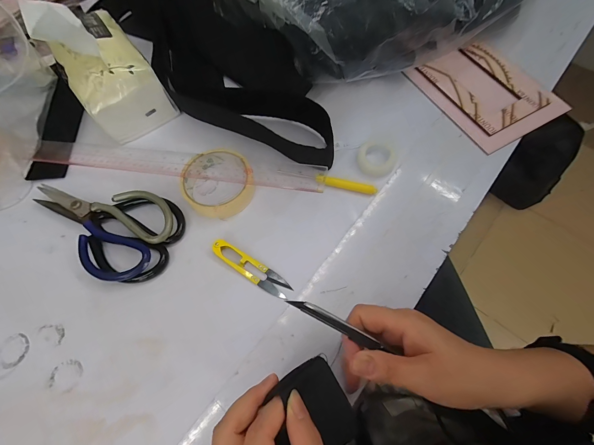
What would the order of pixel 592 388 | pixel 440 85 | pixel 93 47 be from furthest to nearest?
pixel 440 85 > pixel 93 47 > pixel 592 388

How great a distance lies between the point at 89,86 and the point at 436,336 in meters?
0.458

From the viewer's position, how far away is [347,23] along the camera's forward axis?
0.317 metres

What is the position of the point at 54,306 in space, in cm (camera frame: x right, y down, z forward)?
(-27.4, 9.5, 31.9)

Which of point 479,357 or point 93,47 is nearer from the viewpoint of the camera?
point 479,357

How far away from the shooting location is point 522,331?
1.421 meters

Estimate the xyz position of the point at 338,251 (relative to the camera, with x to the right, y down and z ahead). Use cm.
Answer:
(4.8, 3.4, 32.9)

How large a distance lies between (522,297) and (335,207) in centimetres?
160.5

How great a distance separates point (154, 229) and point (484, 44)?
1.797ft

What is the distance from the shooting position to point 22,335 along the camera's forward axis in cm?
30.8

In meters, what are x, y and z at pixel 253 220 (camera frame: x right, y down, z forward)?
(-0.053, -0.002, 0.343)

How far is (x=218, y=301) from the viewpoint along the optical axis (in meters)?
0.308

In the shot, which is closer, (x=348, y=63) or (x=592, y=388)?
(x=592, y=388)

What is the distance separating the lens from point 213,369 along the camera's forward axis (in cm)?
28.6

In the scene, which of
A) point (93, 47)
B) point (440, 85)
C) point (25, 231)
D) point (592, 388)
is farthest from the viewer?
point (440, 85)

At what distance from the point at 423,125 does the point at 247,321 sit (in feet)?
1.149

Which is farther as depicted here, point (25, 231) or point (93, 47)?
point (25, 231)

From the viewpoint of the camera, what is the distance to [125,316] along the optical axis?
30.8cm

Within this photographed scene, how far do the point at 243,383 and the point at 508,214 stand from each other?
1.466m

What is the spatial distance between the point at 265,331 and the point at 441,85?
41.7 centimetres

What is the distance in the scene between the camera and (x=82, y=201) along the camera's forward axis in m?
0.348

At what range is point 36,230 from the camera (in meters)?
0.360

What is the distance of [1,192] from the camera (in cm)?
37.2
